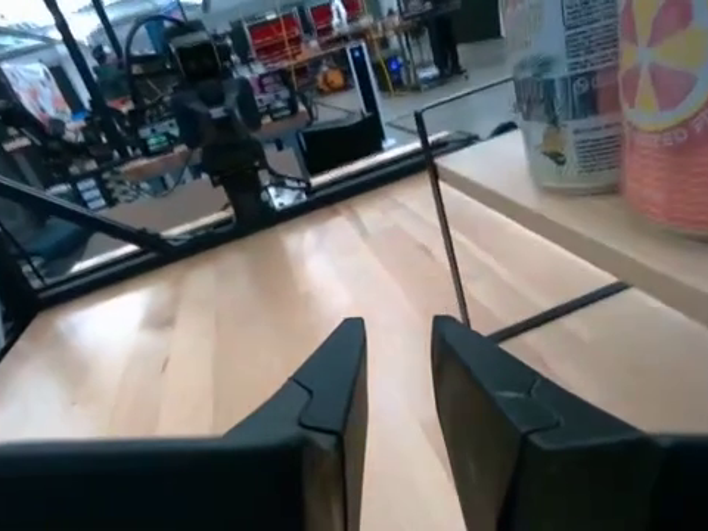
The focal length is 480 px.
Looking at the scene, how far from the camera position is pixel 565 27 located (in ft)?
0.541

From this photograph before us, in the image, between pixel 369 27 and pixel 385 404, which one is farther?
pixel 369 27

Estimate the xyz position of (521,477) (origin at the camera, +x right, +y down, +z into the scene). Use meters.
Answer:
(0.021, 0.027, 0.060)

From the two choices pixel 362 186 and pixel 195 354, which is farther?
pixel 362 186

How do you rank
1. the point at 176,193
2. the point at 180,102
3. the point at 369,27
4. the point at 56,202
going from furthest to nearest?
the point at 369,27
the point at 176,193
the point at 56,202
the point at 180,102

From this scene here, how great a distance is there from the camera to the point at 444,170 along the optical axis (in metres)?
0.283

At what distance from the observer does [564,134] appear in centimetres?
18.5

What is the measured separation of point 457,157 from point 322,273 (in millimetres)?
281

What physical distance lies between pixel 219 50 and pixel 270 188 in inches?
11.11

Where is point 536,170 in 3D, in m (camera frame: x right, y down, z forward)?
(0.078, -0.041, 0.205)

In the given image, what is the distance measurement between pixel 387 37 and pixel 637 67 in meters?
5.156

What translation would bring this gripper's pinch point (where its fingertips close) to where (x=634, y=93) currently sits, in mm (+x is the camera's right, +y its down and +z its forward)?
(65, -65, 19)

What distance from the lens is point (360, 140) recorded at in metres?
2.976

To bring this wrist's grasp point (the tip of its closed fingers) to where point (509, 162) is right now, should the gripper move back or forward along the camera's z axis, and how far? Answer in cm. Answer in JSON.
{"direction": "forward", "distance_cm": 14.4}

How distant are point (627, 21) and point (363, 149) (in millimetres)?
2945

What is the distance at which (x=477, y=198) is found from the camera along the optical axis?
9.87 inches

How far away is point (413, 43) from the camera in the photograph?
4.892 metres

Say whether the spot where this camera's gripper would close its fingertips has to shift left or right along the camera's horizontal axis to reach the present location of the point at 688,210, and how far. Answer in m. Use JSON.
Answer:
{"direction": "right", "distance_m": 0.080}

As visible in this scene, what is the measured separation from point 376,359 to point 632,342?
0.178m

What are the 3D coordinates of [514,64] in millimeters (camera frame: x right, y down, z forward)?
(65, -81, 193)

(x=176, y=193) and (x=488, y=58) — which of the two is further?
(x=488, y=58)

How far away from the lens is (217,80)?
530mm

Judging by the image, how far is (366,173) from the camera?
0.795 m

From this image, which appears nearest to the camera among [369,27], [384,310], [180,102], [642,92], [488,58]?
[642,92]

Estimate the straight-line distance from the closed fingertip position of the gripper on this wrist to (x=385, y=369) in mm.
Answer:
259

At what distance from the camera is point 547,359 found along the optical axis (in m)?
0.323

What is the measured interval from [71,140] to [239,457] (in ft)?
7.860
